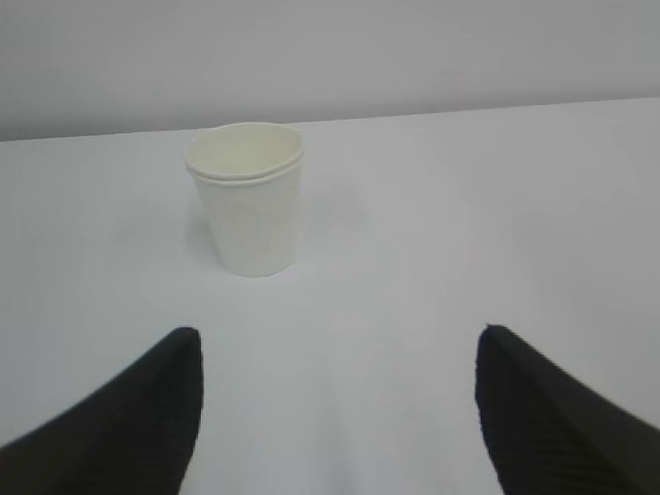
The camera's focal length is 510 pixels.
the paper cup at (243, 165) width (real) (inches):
2.3
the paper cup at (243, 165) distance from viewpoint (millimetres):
346
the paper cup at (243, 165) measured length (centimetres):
10.2
